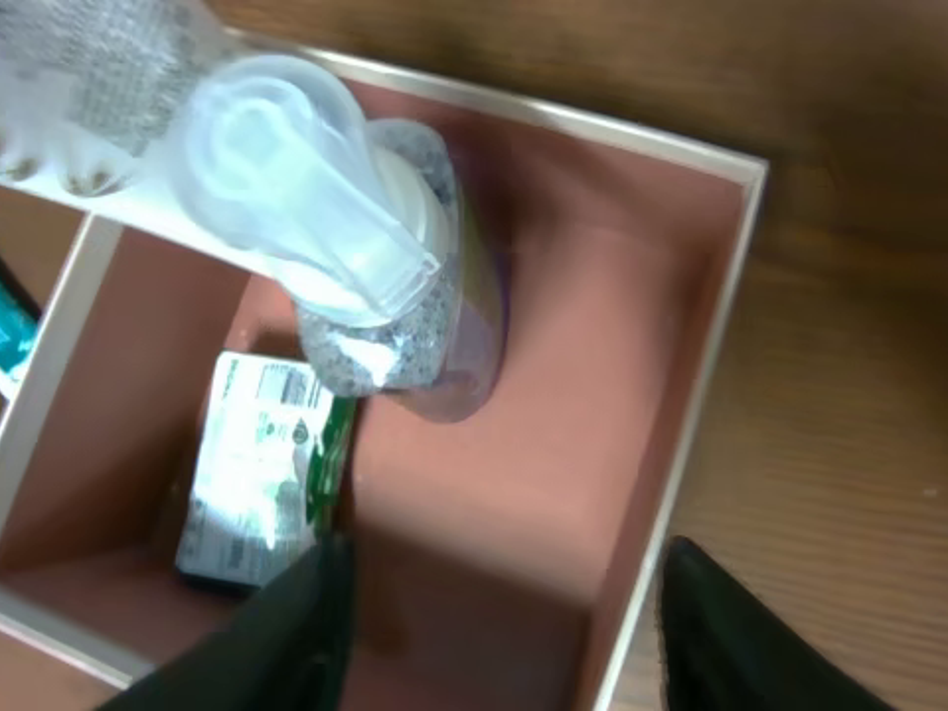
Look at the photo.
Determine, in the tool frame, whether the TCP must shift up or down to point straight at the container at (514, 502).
down
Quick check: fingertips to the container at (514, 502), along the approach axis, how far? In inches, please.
5.3 inches
